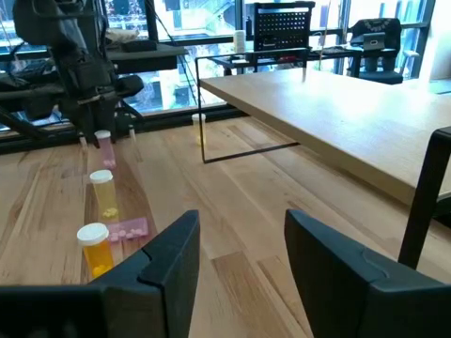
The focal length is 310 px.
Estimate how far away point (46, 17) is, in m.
0.41
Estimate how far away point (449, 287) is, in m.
0.04
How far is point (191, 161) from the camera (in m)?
0.55
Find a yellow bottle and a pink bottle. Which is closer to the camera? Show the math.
Yellow bottle: pixel (92, 235), depth ≈ 27.3 cm
Pink bottle: pixel (102, 134), depth ≈ 51.1 cm
Depths: 27.3 < 51.1
Closer: yellow bottle
